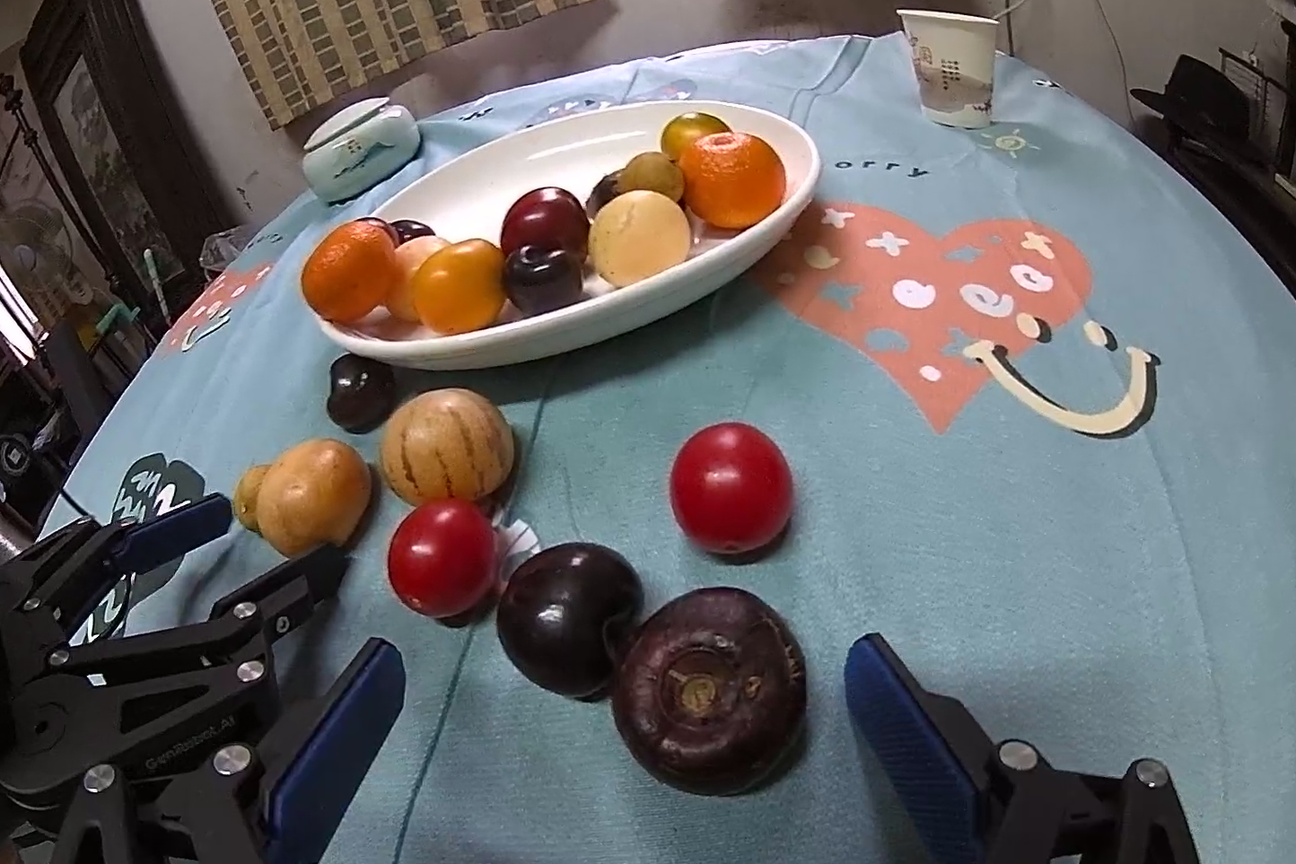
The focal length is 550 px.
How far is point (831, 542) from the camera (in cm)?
13.3
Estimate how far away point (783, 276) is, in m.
0.202
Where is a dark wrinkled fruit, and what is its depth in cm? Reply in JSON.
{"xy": [711, 691], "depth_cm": 10.2}
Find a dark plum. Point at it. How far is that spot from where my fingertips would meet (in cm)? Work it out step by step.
Where the fingertips would meet: pixel (631, 638), depth ~ 12.9 cm
Dark plum: pixel (570, 618), depth ~ 11.5 cm
Forward = object depth - fingertip depth = 11.5 - 12.9 = -1.4 cm
Right of the fingertips ~ -1.3 cm
Down from the fingertips ~ -0.8 cm
Straight-line distance = sqrt(forward**2 + right**2 + down**2) = sqrt((-1.4)**2 + (-1.3)**2 + (-0.8)**2) = 2.1 cm
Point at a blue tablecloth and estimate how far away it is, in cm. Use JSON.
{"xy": [903, 528], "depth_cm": 12.9}
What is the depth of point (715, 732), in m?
0.097
